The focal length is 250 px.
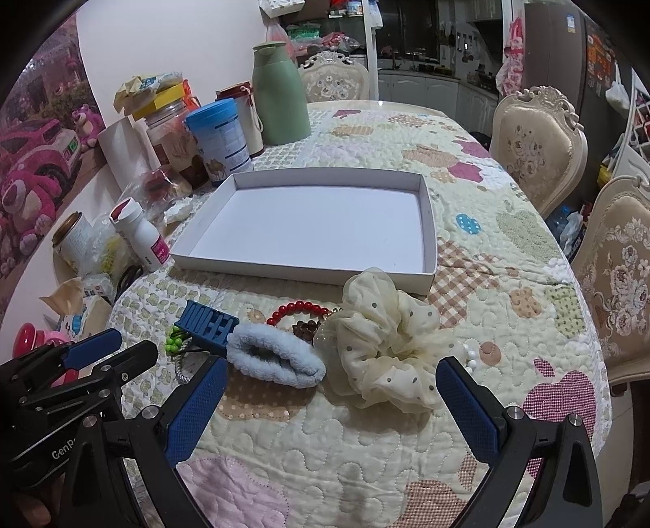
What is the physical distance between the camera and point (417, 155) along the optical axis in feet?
1.478

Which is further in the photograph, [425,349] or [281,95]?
[281,95]

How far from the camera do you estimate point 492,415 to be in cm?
6.3

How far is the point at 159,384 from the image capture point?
221mm

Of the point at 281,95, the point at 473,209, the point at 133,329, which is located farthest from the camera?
the point at 281,95

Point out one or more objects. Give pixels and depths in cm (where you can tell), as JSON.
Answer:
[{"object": "red bead bracelet", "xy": [296, 308]}, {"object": "cream dotted scrunchie", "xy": [382, 345], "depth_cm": 18.4}, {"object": "light blue fluffy scrunchie", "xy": [277, 358], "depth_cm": 19.6}, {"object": "empty white tray", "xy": [431, 228], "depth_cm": 27.4}]

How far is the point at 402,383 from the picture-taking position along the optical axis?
0.165m

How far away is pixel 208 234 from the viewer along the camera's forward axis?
1.177ft

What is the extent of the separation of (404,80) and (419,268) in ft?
11.090

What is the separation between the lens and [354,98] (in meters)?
1.229

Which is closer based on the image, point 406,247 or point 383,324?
point 383,324

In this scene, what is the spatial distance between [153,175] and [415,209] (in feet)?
1.583

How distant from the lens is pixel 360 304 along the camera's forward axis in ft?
0.626

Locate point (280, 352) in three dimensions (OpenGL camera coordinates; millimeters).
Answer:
(-36, -50, -187)

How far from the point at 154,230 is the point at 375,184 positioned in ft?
1.153

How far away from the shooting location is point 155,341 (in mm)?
255

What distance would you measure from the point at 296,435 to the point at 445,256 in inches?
10.05

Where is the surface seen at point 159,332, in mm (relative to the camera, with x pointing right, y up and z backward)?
(-212, -56, -262)
